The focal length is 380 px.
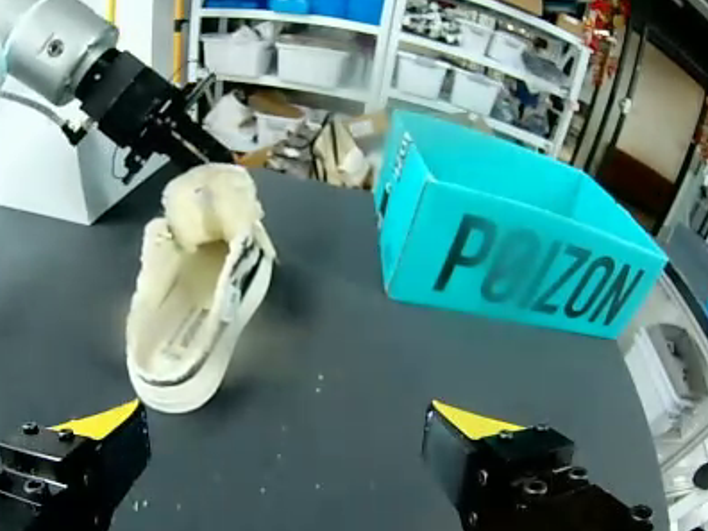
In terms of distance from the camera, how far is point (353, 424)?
0.302 m

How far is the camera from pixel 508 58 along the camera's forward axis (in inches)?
74.65

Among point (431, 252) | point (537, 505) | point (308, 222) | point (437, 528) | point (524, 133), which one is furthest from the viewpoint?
point (524, 133)

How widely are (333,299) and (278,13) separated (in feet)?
6.906

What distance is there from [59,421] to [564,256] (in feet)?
1.768

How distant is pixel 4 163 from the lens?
0.370 meters

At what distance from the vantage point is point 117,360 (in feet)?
0.942

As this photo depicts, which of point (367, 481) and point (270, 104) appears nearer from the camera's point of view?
point (367, 481)

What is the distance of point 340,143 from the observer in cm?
188.8

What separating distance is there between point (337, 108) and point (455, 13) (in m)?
1.024

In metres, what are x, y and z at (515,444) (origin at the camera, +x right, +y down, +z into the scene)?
(0.040, 0.041, 0.077)

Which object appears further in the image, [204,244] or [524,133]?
[524,133]

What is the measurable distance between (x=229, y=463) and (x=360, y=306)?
0.744ft

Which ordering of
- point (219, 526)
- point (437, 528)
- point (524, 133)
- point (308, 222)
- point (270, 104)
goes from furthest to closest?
point (270, 104) > point (524, 133) > point (308, 222) > point (437, 528) > point (219, 526)

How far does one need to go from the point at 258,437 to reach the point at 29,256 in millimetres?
378

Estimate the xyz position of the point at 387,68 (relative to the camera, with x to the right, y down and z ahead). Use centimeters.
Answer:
(22.9, -113.7, 198.9)

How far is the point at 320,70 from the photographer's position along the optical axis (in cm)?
199.8

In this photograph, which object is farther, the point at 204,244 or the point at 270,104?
the point at 270,104

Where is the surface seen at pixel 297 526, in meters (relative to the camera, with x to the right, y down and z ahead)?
(-0.033, 0.186, 0.221)

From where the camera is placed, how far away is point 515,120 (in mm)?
2125

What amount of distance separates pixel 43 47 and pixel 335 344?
393mm

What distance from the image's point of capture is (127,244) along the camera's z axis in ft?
1.373

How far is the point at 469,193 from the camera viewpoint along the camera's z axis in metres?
0.362
